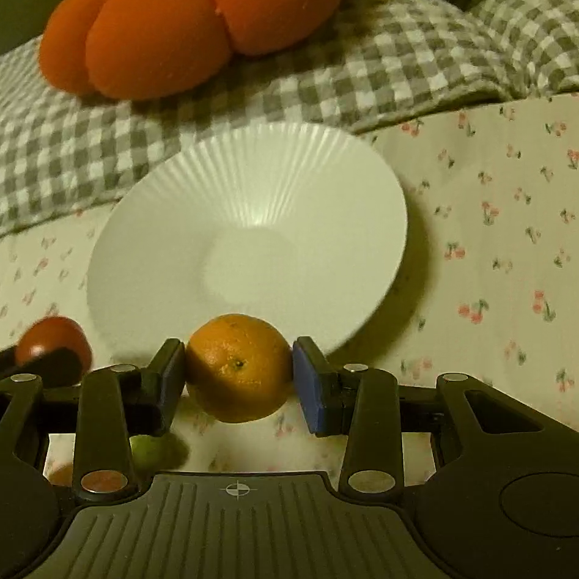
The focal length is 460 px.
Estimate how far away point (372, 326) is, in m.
0.249
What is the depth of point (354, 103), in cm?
34.4
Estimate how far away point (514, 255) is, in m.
0.242
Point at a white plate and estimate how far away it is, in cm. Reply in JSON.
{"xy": [280, 222], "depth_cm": 31.7}
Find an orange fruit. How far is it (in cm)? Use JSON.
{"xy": [236, 361], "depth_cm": 12.5}
